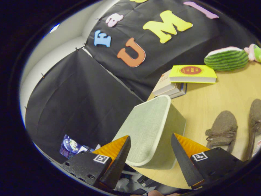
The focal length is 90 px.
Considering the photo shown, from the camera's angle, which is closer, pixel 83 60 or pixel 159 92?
pixel 159 92

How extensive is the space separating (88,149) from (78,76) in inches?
41.96

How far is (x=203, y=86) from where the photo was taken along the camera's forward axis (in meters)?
0.369

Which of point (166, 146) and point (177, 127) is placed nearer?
point (166, 146)

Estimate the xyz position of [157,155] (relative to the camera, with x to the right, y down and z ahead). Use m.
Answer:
(0.057, 0.163, 0.167)

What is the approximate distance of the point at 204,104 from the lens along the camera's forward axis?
28.7cm

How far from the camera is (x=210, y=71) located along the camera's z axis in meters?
0.327

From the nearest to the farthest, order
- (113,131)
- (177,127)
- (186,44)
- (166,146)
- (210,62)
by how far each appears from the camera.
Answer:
1. (166,146)
2. (177,127)
3. (210,62)
4. (186,44)
5. (113,131)

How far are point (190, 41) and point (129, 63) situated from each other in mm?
684

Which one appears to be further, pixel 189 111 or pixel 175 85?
pixel 175 85

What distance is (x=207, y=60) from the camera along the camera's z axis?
0.321m

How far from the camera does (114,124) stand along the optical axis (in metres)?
1.110

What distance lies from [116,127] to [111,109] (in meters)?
0.277

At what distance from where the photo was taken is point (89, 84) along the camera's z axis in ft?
3.626

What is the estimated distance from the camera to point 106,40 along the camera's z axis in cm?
86.6

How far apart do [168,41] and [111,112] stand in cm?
109.4

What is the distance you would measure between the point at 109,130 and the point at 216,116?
114.0 centimetres

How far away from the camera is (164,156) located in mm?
180

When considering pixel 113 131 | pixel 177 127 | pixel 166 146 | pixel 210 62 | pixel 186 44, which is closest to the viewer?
pixel 166 146

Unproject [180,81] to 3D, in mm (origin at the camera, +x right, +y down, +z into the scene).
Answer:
(268, -109, 423)

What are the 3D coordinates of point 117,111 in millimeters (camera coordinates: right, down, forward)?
(-173, 197, 1147)

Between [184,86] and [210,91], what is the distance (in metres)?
0.191

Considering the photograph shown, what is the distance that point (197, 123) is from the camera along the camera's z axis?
0.839 feet
